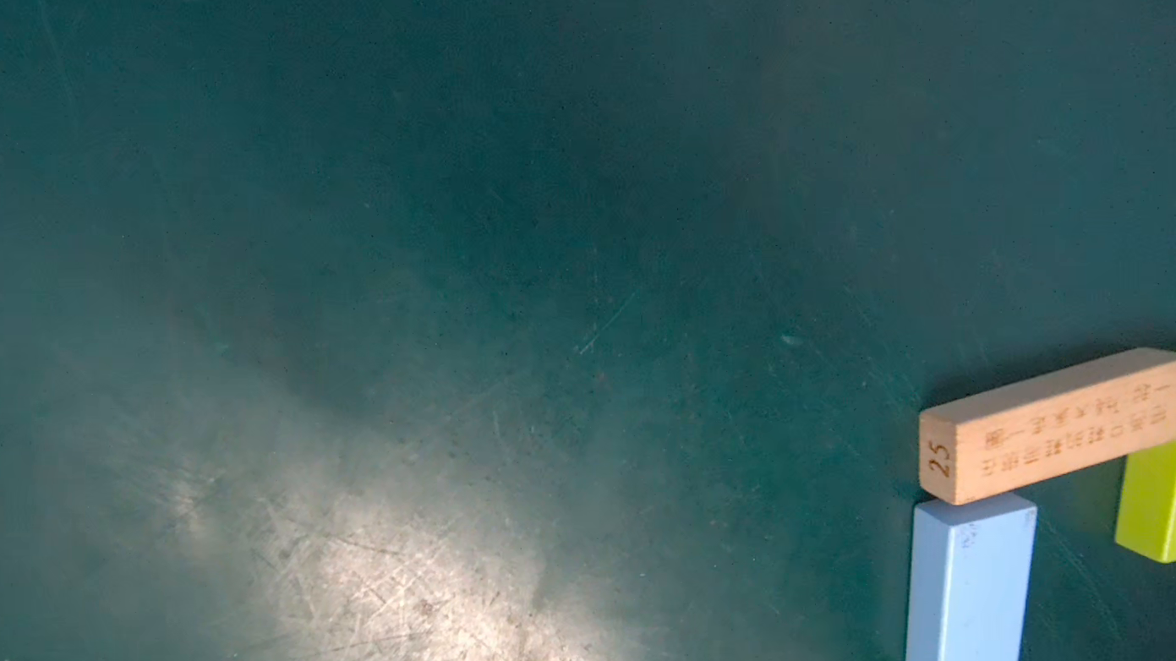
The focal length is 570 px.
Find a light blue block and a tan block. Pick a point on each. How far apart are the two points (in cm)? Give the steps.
Light blue block: pixel (970, 541), depth ≈ 16.8 cm
Tan block: pixel (1015, 435), depth ≈ 16.1 cm
Gap across the image ≈ 3.1 cm
Depth gap = 16.8 − 16.1 = 0.7 cm
Straight-line distance = √(gap across the image² + depth gap²) = √(3.1² + 0.7²) = 3.2 cm
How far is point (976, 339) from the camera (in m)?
0.17
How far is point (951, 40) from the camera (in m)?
0.14
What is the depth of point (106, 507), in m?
0.14
